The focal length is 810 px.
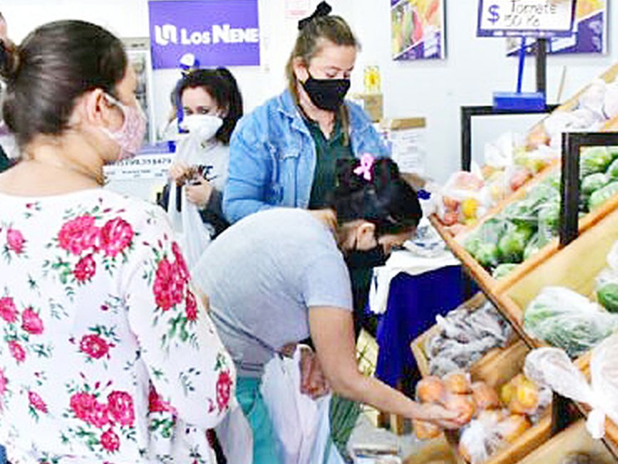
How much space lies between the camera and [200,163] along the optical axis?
3.51m

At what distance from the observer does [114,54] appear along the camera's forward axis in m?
1.25

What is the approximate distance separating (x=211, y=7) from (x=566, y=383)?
8.80 m

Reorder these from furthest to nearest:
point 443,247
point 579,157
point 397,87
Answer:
point 397,87, point 443,247, point 579,157

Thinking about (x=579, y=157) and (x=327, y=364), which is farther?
(x=327, y=364)

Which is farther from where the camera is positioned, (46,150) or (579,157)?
(579,157)

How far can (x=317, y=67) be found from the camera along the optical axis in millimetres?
2505

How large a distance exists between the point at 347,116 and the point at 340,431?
3.35 ft

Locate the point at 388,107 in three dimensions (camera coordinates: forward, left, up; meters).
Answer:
(10.26, -0.99, 1.56)

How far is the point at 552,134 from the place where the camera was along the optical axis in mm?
2384

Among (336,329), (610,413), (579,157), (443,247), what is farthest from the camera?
(443,247)

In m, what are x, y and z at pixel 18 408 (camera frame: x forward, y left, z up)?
(1.25, 0.45, -0.28)

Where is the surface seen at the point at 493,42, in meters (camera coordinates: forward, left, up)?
(7.18, -1.61, 1.65)

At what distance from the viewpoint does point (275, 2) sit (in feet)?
19.7

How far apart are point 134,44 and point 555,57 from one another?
624 centimetres

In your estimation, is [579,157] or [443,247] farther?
[443,247]

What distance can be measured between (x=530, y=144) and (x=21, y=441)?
5.69 ft

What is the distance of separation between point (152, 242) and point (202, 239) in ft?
8.13

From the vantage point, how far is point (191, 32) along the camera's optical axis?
9.40 m

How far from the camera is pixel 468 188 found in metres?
2.53

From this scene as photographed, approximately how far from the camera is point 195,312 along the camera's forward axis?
1218 millimetres

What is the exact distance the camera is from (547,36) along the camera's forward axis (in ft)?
9.37

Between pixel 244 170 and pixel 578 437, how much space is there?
1375mm
